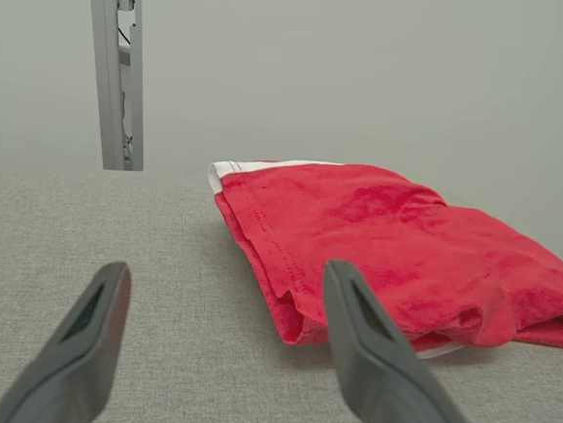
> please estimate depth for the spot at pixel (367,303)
0.095 m
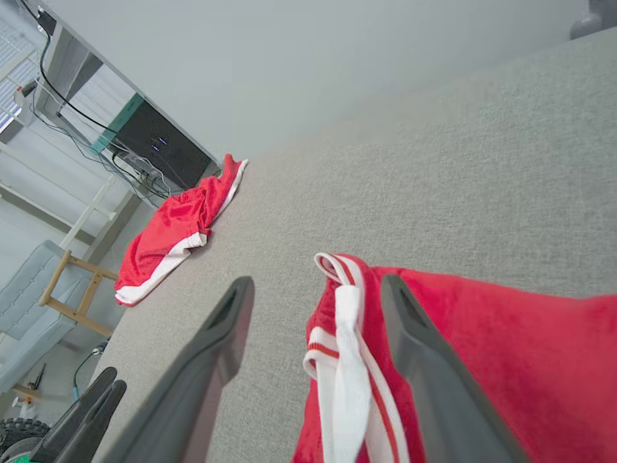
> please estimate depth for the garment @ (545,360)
0.120 m
